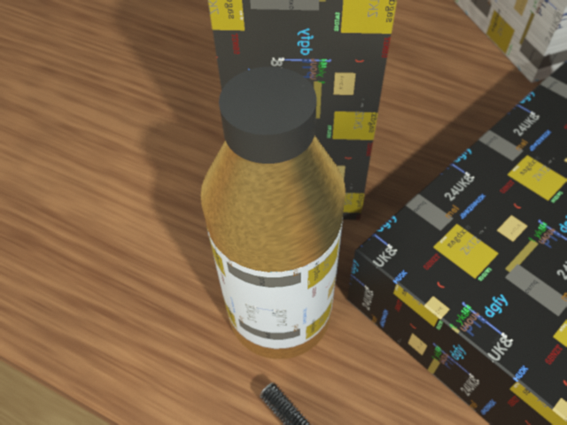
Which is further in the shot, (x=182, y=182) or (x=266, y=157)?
(x=182, y=182)

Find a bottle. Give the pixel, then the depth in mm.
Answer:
(274, 213), 182 mm

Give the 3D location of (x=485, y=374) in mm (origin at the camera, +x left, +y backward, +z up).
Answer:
(-85, -229, -68)

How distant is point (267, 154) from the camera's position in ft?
0.544

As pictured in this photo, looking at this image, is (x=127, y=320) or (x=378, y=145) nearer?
(x=127, y=320)

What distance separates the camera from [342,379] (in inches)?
10.54

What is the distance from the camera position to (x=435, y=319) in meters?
0.232

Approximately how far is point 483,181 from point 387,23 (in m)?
0.101

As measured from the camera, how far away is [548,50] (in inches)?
14.35

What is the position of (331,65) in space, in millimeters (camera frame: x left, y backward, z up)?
(-20, -229, 62)

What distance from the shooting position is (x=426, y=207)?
0.262 m

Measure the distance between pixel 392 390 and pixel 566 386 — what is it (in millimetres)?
80

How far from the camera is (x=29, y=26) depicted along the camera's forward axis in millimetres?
437

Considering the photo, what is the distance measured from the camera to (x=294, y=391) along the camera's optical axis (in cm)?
26.5

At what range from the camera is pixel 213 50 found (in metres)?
0.414

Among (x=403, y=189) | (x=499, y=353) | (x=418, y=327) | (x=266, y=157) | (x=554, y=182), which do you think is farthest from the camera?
(x=403, y=189)

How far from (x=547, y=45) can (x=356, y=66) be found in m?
0.201

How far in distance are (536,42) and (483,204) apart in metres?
0.172
